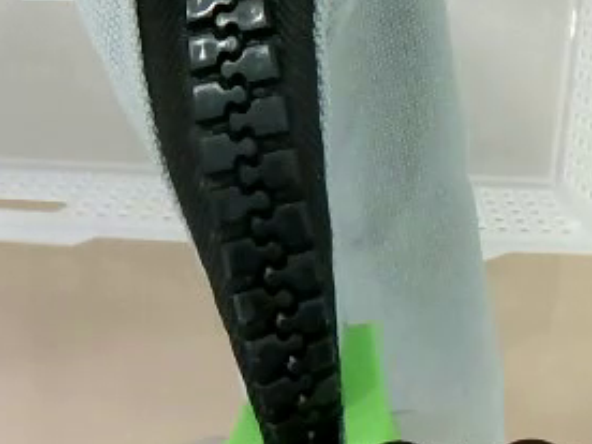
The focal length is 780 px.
Judging by eye, the surface at (479,20) is 0.418 meters from the camera.
The surface at (237,380) has a depth from the camera of 0.510 meters.
Depth comparison of the surface at (3,183) and the surface at (449,215): the farther is the surface at (3,183).
In this image, the surface at (58,11) is behind the surface at (260,71) by roughly 0.318 meters.
